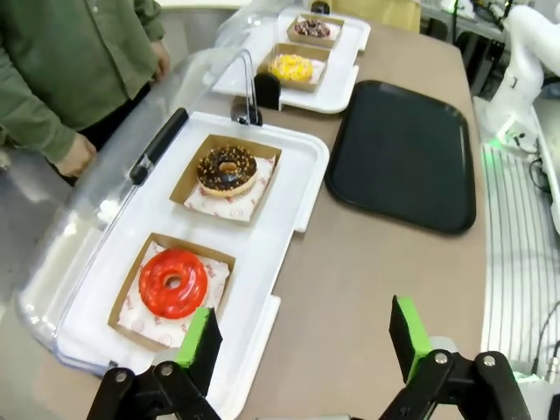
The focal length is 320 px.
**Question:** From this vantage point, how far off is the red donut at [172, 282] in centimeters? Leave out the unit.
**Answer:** 38.4

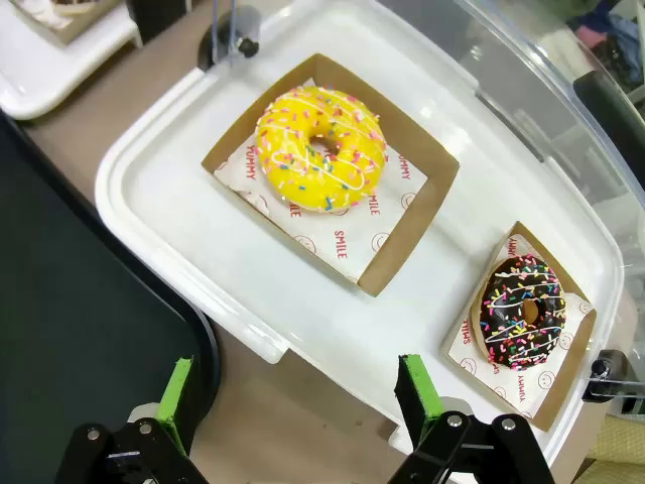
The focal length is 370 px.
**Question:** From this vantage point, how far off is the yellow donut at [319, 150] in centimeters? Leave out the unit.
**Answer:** 25.2

